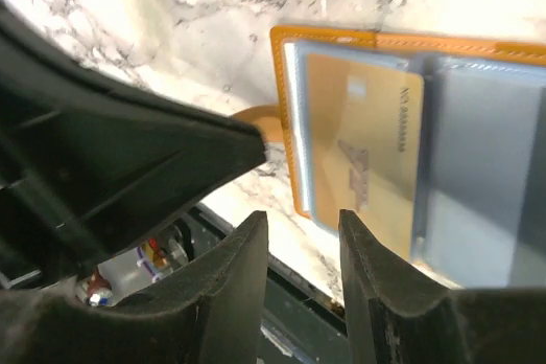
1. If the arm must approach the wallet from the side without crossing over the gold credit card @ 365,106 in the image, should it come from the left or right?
right
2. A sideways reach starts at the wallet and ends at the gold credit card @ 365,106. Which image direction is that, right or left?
left
